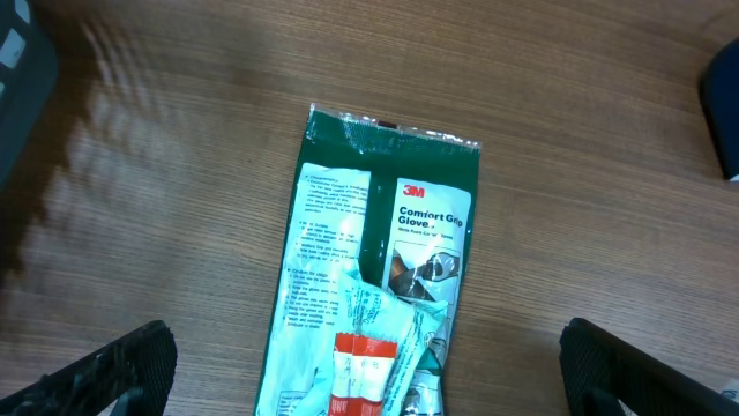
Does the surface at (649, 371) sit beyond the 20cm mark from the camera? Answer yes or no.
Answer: No.
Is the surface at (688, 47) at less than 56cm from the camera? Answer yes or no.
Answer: Yes.
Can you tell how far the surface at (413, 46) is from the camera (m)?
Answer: 0.313m.
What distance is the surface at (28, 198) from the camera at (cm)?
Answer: 25.2cm.
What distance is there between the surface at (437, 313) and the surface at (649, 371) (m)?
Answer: 0.190m.
